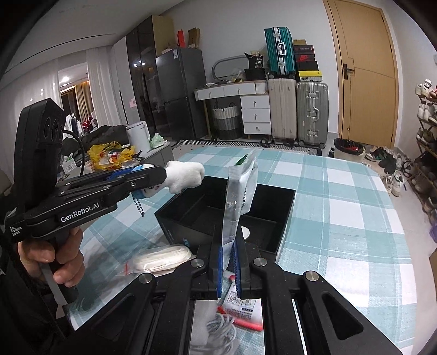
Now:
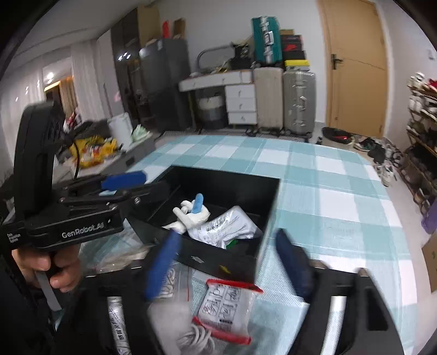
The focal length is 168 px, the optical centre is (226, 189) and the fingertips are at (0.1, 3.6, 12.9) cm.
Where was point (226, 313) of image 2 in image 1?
[247, 302]
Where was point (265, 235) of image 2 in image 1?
[281, 239]
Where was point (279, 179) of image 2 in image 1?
[293, 190]
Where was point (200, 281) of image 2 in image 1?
[223, 277]
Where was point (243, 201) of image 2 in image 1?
[261, 209]
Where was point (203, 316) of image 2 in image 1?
[227, 305]
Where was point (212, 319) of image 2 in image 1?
[235, 307]
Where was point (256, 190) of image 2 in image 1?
[273, 200]
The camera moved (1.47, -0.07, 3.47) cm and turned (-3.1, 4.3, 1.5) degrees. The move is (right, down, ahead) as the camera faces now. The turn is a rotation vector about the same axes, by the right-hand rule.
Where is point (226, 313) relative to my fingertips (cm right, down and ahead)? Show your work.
Match in image 1: (247, 302)
Lens distortion: too large to triangulate
Depth by eye ≈ 12.6 cm
Right of the camera ≈ 0.0 cm
Down from the camera ≈ 11.7 cm
From the fingertips = (right, down, depth) - fingertips = (0.0, 11.7, 12.6) - (0.1, 3.6, 12.9) = (-0.1, 8.1, -0.3) cm
Would closing now pinch that exact spot? no
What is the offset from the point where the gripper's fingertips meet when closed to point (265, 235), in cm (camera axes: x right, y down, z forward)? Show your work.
Match in image 1: (281, 239)
Lens distortion: too large to triangulate
Depth by eye ≈ 14.8 cm
Right of the camera ≈ 3.6 cm
Down from the camera ≈ 4.3 cm
From the fingertips = (right, down, depth) - fingertips = (3.6, 4.3, 14.8) - (0.1, 3.6, 12.9) = (3.5, 0.7, 1.9) cm
Would closing now pinch that exact spot? no
